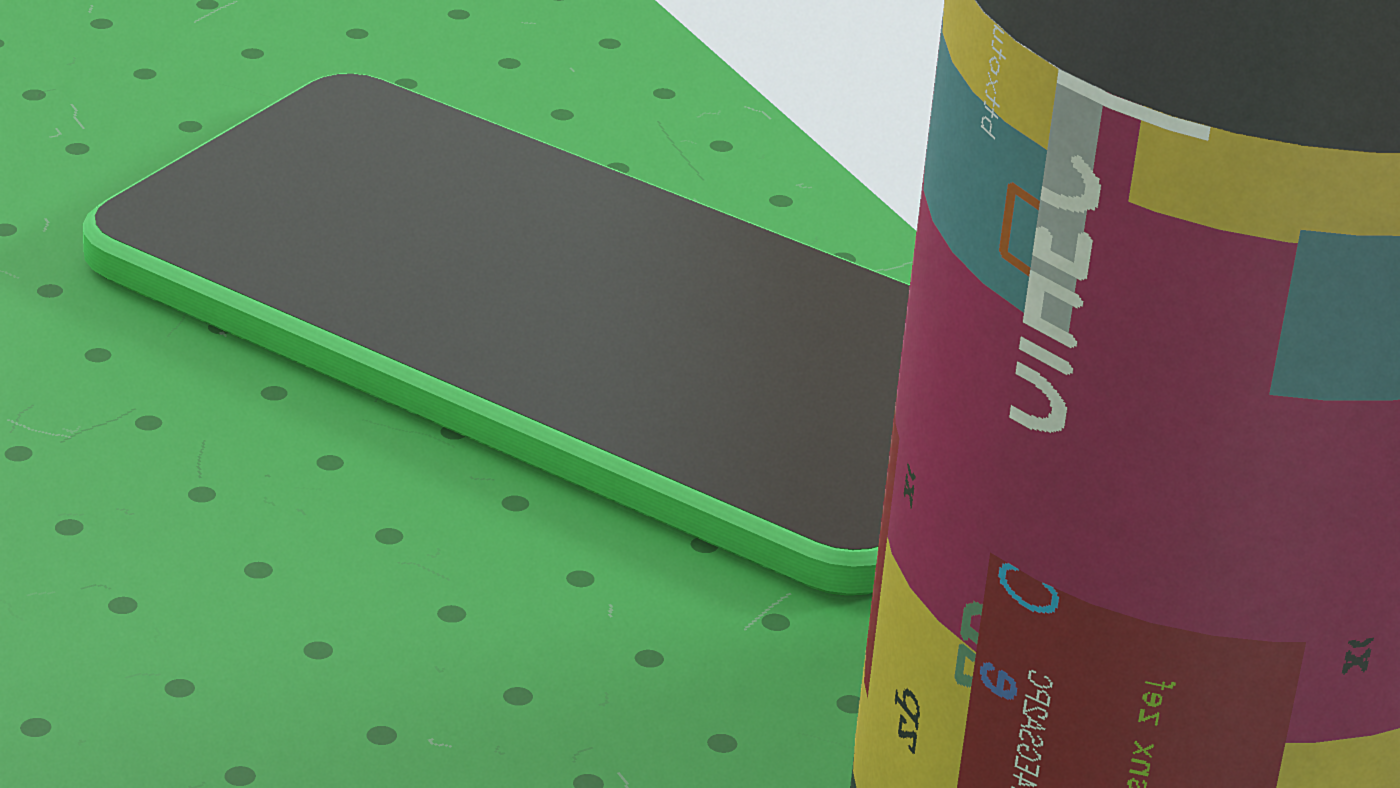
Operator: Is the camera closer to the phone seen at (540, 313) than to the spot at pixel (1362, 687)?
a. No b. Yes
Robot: a
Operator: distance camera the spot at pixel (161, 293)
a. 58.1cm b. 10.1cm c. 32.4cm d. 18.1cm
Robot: a
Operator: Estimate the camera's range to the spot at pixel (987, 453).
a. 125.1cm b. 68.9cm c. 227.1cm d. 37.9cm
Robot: d
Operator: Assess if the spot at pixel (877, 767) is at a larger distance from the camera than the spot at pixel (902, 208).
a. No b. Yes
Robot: a
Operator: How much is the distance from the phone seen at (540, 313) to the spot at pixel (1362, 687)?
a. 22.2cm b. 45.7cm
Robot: a
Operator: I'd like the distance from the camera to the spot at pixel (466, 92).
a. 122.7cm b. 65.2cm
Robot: b
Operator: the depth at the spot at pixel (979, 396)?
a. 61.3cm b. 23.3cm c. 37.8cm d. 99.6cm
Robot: c
